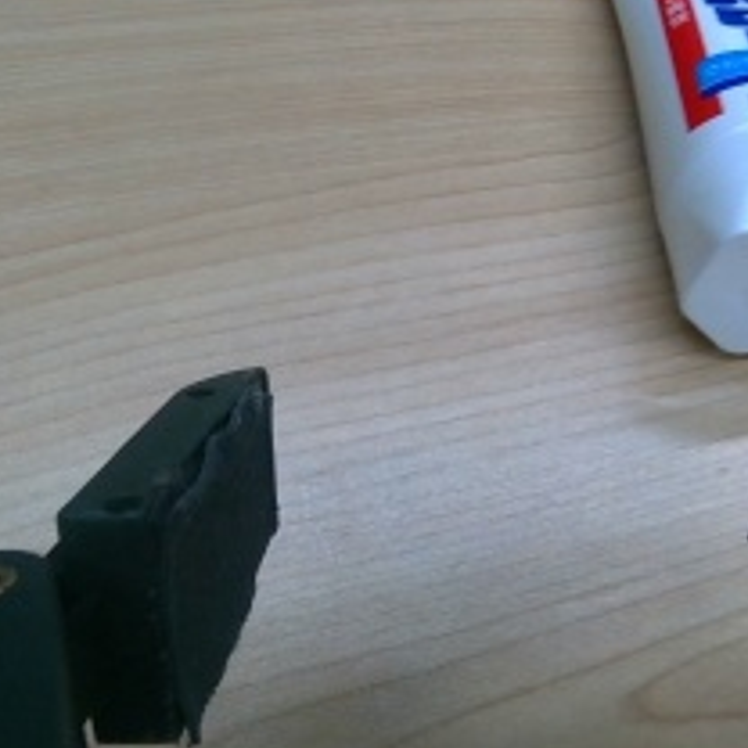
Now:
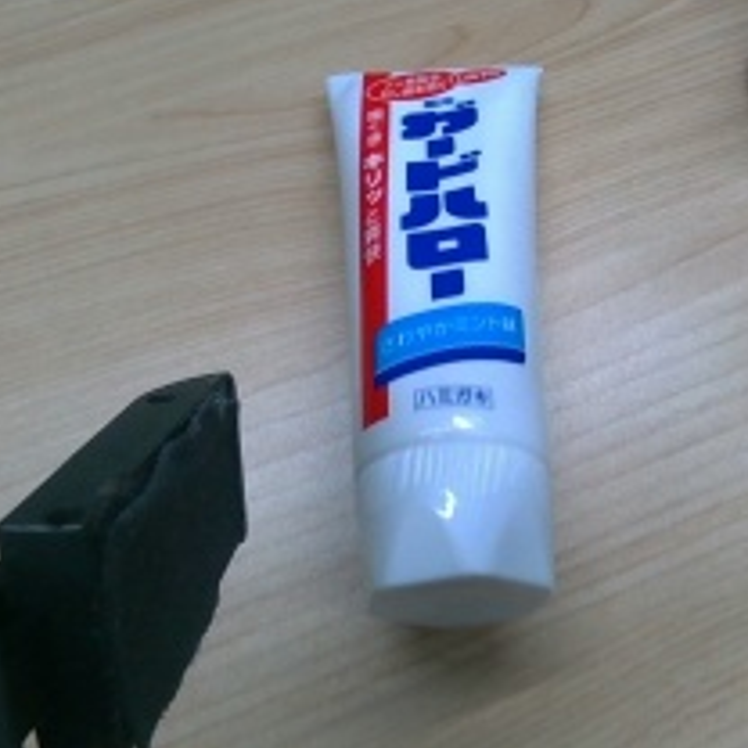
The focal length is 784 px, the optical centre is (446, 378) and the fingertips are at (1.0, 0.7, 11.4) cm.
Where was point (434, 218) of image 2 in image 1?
[734, 3]
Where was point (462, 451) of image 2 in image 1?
out of view
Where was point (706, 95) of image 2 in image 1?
out of view
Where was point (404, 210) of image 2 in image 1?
out of view
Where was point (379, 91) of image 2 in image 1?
out of view
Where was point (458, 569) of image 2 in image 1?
out of view
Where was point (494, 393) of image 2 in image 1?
out of view
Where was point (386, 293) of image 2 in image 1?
[701, 38]
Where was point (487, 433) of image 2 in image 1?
out of view
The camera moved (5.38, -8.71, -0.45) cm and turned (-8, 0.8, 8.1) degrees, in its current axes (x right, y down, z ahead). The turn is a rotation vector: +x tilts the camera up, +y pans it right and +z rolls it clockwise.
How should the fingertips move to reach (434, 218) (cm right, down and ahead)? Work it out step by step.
Same point in image 1: (734, 3)
Lens distortion: small
Without the rotation = (734, 3) rotated by (8, -0.8, -8.1) degrees = (678, -180)
Parallax in y = -180 - 218 = -398 px
Pixels from centre = -180 - 378 = -558 px
Depth = (focal length * move down - pixels from centre * move ahead) / parallax = (784 * (-8.71) - (-558) * (-0.45)) / (-398) = (-6828.64 - 251.1) / (-398) = -7079.74 / (-398) = 17.8 cm
Right of the camera = (x - centre x) * depth / focal length = (434 - 446) * 17.8 / 784 = -0.3 cm
Down from the camera = (y - centre y) * depth / focal length = (218 - 378) * 17.8 / 784 = -3.6 cm
Offset = (right, down, depth) - fingertips = (-0.3, -3.6, 17.8) - (1.0, 0.7, 11.4) = (-1.3, -4.3, 6.4) cm
Between the fingers? no
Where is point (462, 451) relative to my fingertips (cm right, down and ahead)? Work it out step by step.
Same point in image 1: out of view, so can't triangulate
Estimated depth ~ 14.2 cm
Right of the camera = (x - centre x) * depth / focal length = (462 - 446) * 14.2 / 784 = 0.3 cm
Down from the camera = (y - centre y) * depth / focal length = (451 - 378) * 14.2 / 784 = 1.3 cm
Offset = (right, down, depth) - fingertips = (0.3, 1.3, 14.2) - (1.0, 0.7, 11.4) = (-0.7, 0.6, 2.8) cm
Between the fingers? no
